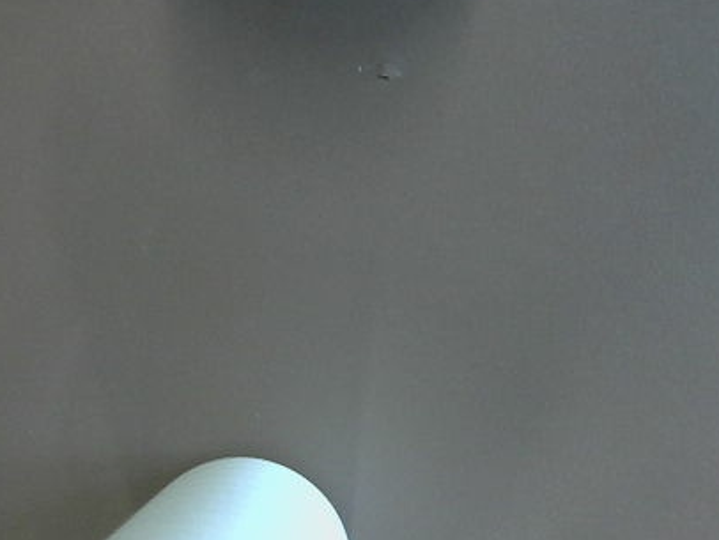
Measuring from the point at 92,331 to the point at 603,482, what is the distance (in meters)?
0.143

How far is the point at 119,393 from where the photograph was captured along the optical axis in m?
0.225

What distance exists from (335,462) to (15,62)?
5.44 inches

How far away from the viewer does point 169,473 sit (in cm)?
22.8

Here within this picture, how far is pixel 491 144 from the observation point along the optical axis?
0.212 meters

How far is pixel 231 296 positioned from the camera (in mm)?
220

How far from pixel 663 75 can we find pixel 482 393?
0.094 meters

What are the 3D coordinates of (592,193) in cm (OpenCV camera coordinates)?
(6.0, -2.0, 21.3)

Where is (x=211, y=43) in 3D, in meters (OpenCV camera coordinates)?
(-0.039, -0.059, 0.210)

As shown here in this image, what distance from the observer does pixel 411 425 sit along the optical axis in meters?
0.224

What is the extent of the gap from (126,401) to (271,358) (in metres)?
0.042

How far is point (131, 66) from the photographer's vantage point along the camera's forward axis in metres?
0.211

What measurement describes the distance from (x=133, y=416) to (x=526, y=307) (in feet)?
0.363

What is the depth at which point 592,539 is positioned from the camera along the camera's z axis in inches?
8.92

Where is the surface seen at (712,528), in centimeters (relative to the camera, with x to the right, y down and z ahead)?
(9.3, 6.8, 22.5)

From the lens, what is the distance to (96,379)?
0.738 ft

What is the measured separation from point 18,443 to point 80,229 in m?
0.064

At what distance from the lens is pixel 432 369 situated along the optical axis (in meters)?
0.221
